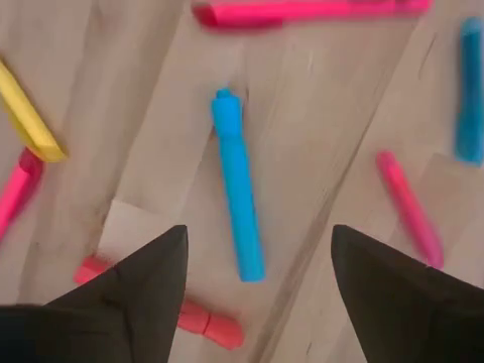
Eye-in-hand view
Is the blue marker at <239, 192> within a radius of 200 mm around the gripper fingertips? -> Yes
